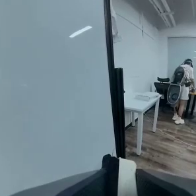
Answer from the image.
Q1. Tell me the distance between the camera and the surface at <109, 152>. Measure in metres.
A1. 0.257 m or so.

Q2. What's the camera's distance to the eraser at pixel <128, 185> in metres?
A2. 0.075 m, roughly.

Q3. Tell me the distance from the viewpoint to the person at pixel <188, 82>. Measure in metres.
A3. It's roughly 1.746 m from the lens.

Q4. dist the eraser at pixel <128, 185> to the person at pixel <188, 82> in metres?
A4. ~2.670 m

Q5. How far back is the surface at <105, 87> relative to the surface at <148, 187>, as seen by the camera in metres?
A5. 0.171 m, approximately.

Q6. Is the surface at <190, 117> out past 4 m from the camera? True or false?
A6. False.

